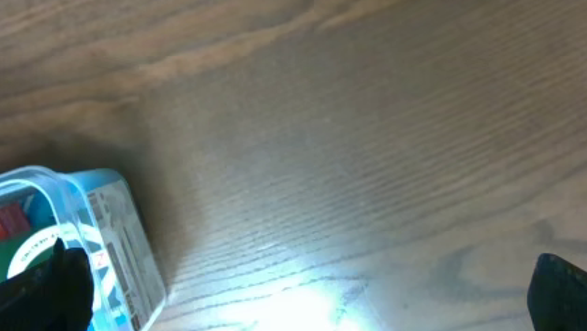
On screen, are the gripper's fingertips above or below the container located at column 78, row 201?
below
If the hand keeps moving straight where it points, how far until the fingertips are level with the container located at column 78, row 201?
0.138 m
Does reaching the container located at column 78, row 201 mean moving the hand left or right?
left
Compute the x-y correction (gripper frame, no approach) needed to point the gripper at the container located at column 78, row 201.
left: 0.133 m / down: 0.073 m
